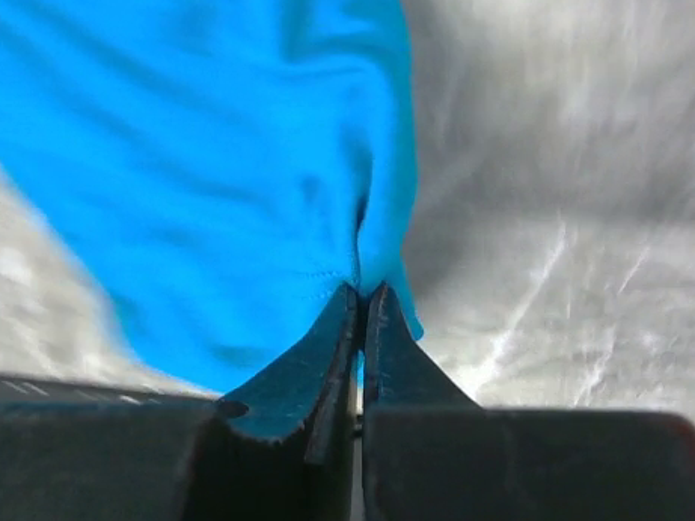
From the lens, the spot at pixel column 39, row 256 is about 245 mm away.
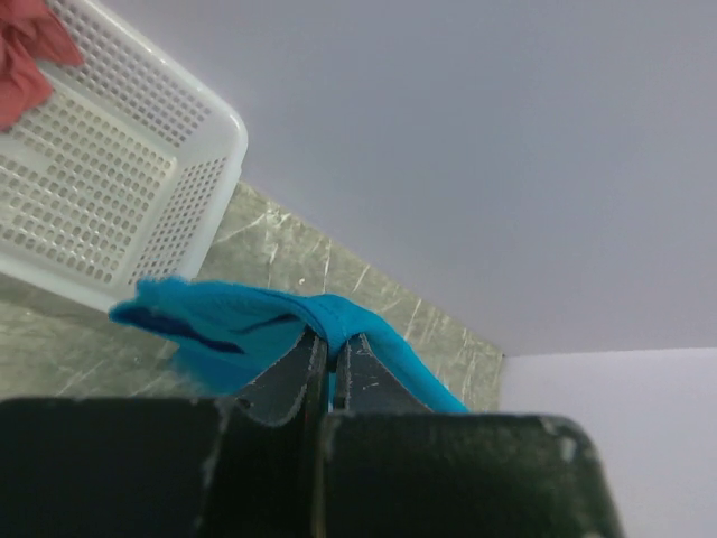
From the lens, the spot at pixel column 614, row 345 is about 881 mm away.
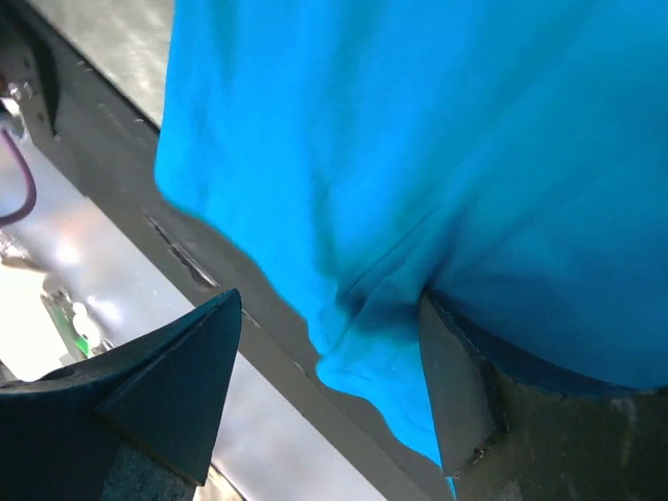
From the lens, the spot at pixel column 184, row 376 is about 95 mm away.
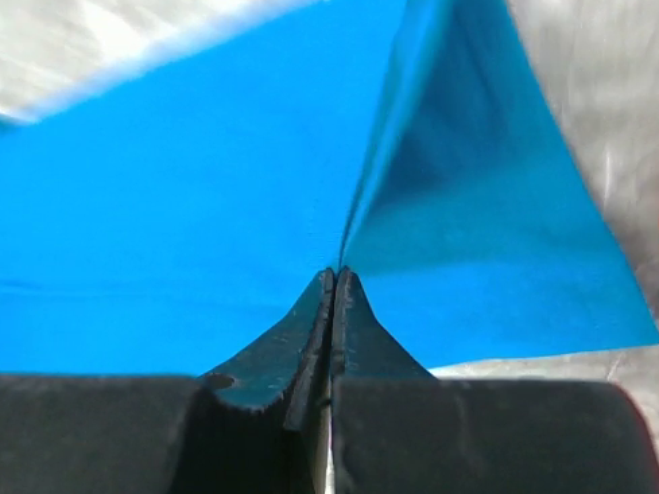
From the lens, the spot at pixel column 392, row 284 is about 251 mm away.
